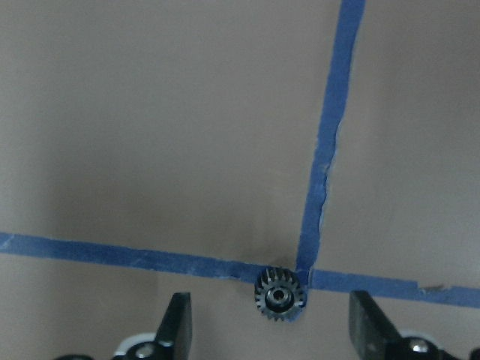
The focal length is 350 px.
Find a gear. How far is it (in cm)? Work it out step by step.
Location: (279, 292)
Opposite edges: (280, 268), (280, 319)
Size in pixels = 319 - 268 = 51 px
Real size: about 2.4 cm
Distance from the camera = focal length * real size / size in pixels = 350 * 2.4 / 51 = 16.5 cm
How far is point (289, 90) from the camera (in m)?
0.150
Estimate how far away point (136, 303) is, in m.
0.167
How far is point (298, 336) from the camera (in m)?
0.170
